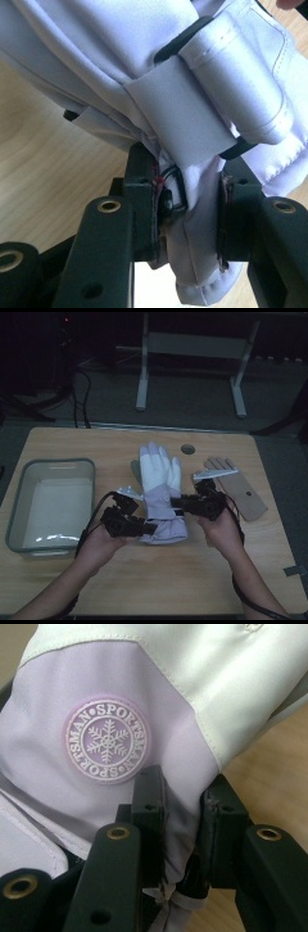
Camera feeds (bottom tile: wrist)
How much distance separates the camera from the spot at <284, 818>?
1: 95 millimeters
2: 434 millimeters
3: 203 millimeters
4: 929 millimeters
3
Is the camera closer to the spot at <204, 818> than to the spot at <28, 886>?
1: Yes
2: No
2
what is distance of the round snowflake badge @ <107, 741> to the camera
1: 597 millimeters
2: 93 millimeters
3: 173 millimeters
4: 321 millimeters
2
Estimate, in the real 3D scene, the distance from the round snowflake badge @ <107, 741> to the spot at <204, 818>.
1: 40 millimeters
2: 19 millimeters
1
